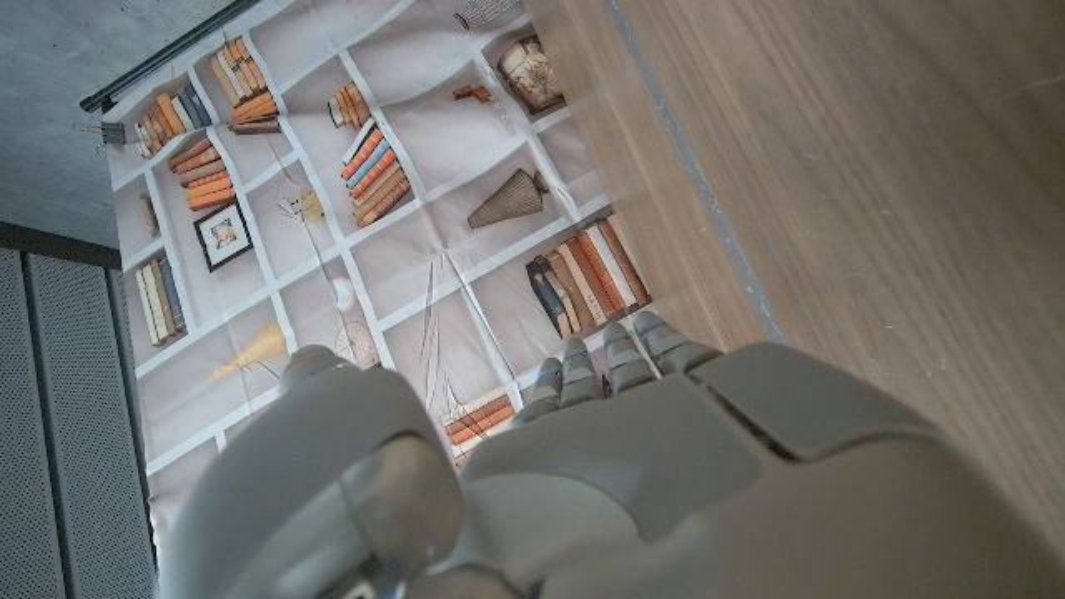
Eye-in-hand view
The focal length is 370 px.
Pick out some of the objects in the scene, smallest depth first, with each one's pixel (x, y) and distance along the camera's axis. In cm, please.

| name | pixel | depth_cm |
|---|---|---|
| printed bookshelf backdrop | [411, 188] | 62.1 |
| black metal rod | [104, 99] | 79.5 |

